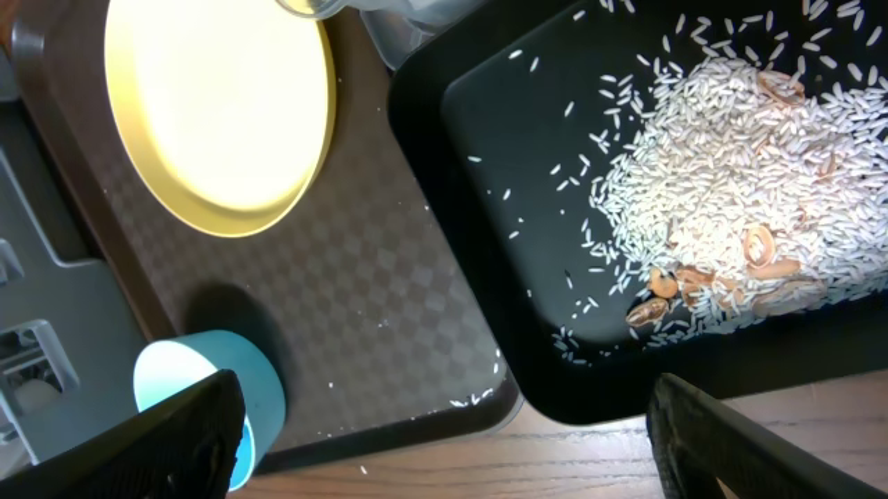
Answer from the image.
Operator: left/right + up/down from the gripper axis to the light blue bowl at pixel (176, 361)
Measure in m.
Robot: left by 0.188 and down by 0.134
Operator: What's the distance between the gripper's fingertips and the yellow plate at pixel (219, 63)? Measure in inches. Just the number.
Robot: 11.2
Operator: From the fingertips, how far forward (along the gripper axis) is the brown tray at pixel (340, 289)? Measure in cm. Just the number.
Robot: 18.5
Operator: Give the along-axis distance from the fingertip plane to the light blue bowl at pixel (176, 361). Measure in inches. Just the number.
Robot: 7.2
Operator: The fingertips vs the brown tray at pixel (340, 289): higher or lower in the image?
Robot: lower
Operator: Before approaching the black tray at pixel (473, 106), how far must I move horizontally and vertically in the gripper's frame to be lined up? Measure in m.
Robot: right by 0.016 and up by 0.041
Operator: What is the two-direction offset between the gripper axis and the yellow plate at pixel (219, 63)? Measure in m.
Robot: left by 0.143 and up by 0.060
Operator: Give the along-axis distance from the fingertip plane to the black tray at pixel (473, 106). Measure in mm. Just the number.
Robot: 169
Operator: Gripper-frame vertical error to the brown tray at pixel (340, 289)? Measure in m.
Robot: down by 0.076
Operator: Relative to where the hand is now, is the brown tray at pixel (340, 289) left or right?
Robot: left
